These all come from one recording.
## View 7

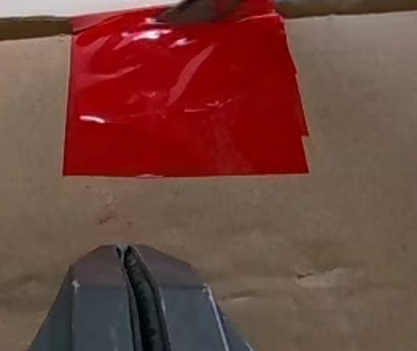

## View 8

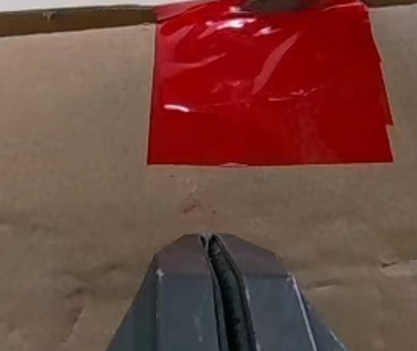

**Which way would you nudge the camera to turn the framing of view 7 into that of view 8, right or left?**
Left

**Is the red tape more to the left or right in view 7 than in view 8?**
Left

